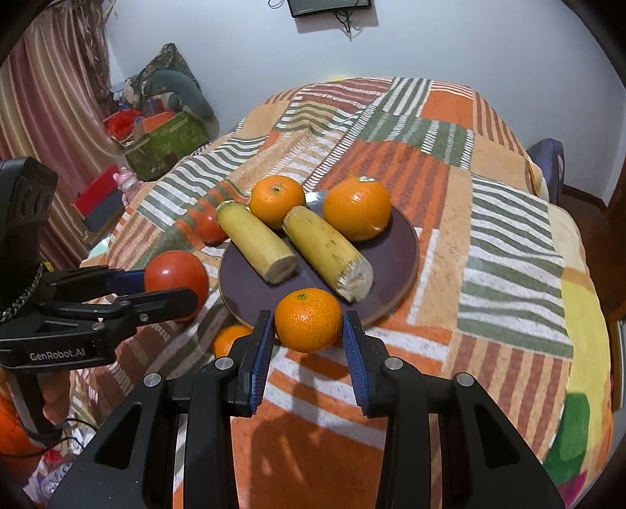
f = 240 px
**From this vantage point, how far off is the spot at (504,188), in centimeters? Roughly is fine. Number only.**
23

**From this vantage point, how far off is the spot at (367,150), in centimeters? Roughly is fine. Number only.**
34

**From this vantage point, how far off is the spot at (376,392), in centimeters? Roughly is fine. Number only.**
7

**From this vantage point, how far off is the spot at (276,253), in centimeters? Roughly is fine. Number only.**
20

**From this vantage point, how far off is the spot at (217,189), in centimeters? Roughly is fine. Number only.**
34

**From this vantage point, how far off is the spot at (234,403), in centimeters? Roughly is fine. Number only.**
6

